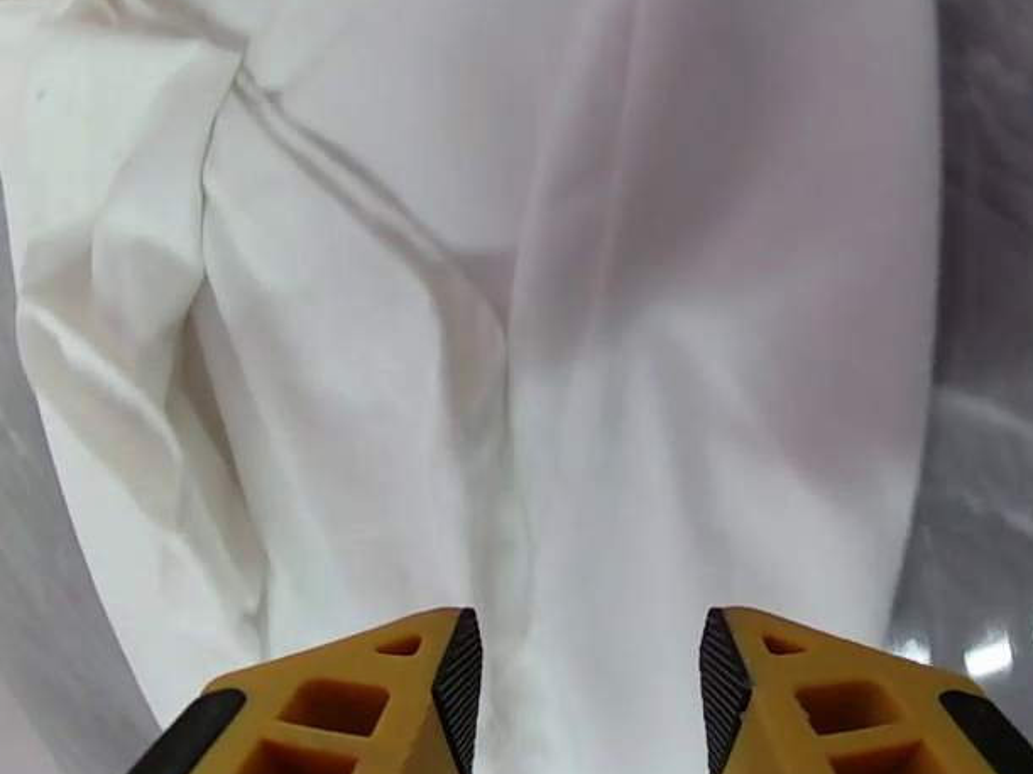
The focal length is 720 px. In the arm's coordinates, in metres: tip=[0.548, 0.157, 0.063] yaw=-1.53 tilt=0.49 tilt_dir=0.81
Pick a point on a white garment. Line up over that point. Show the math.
White garment: at (494, 130)
Going straight down, the gripper lands at: (684, 507)
Offset right in the image ≈ -0.037 m
Offset up in the image ≈ 0.072 m
Image right, in the arm's axes = (cos(yaw), sin(yaw)) = (cos(-1.53), sin(-1.53)) = (0.041, -0.999)
Image up, in the arm's axes = (-sin(yaw), cos(yaw)) = (0.999, 0.041)
Move = offset right * image right + offset up * image up = -0.037 * (0.041, -0.999) + 0.072 * (0.999, 0.041) = (0.070, 0.040) m
Goal = tip + move = (0.548, 0.157) + (0.070, 0.040) = (0.618, 0.197) m
Length of the move = sqrt(0.070^2 + 0.040^2) = 0.081 m
Already lined up (within 0.02 m)? 0.081 >= 0.02, so no
